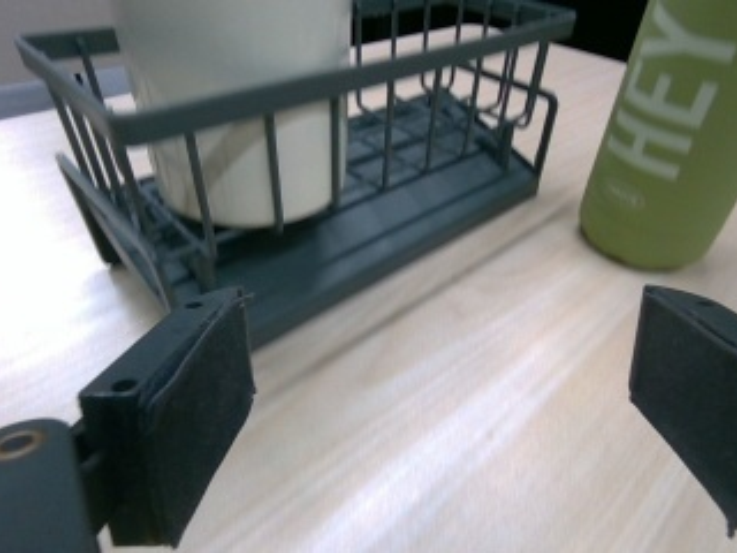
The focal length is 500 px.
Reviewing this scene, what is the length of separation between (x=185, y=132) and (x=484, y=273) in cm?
15.8

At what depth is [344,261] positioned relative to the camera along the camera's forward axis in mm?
229

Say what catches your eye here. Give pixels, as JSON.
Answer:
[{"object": "wire basket", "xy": [376, 220]}]

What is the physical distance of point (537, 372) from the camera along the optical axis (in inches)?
7.89

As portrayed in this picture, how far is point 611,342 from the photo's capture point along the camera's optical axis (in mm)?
213

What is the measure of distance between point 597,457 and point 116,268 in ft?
0.743

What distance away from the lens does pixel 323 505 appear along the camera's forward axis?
0.522 ft

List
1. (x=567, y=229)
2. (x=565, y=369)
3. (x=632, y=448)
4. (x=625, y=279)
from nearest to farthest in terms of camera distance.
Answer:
(x=632, y=448) < (x=565, y=369) < (x=625, y=279) < (x=567, y=229)

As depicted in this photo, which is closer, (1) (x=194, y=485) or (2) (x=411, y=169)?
(1) (x=194, y=485)

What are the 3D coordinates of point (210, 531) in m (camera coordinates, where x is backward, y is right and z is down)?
(-0.153, -0.047, 0.077)

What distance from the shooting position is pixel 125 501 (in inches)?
2.63

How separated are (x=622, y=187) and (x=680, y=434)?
0.185m

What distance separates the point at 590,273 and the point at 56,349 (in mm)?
246

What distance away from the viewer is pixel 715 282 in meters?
0.247

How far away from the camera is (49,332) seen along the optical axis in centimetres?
21.5

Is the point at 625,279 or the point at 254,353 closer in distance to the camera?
the point at 254,353

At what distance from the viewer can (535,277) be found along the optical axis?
0.811 feet

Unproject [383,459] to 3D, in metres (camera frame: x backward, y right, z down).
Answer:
(-0.171, 0.005, 0.063)
